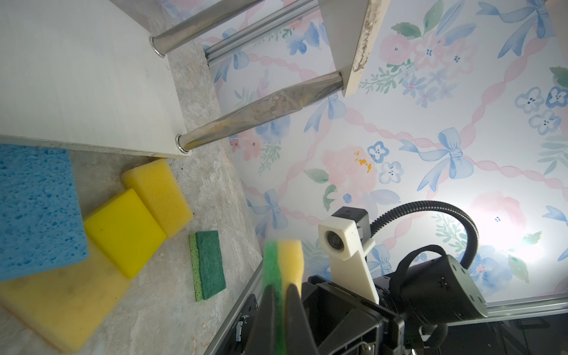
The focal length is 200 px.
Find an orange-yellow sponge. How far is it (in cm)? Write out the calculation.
Position in the image: (160, 197)
Endpoints: (141, 166), (177, 232)
Span in the image = √((177 - 141)² + (232 - 166)²) = 75 px
Actual span ≈ 11.1 cm
Distance from the camera = focal length · actual span / span in the image = 200 · 11.1 / 75 = 29.6 cm
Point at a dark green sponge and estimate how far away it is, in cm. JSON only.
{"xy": [207, 264], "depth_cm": 38.6}
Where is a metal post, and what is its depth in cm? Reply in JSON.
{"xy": [261, 113], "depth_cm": 29.8}
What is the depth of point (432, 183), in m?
0.61
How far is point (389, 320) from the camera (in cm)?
17.2
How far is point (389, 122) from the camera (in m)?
0.63
